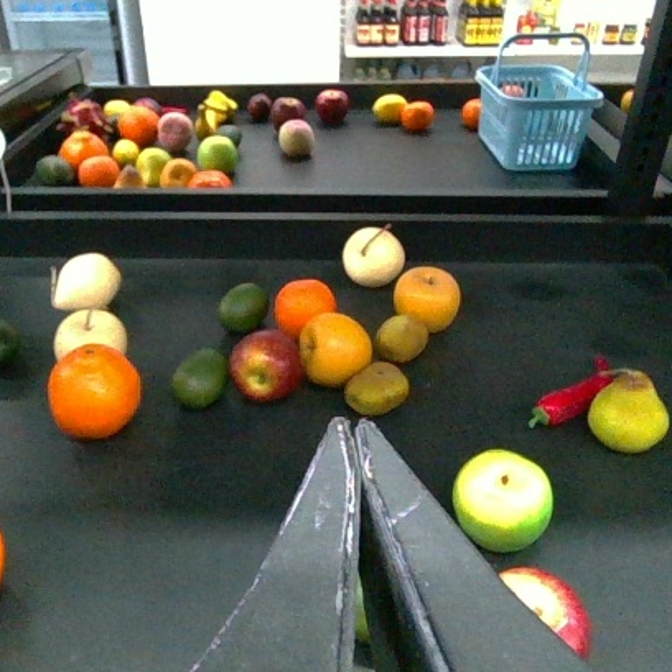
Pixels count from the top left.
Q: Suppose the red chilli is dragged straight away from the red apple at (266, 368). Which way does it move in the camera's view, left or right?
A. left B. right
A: B
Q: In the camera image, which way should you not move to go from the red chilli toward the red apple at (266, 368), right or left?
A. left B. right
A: B
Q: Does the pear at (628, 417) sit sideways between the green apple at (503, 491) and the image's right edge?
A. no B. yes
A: B
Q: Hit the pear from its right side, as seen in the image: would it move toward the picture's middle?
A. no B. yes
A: B
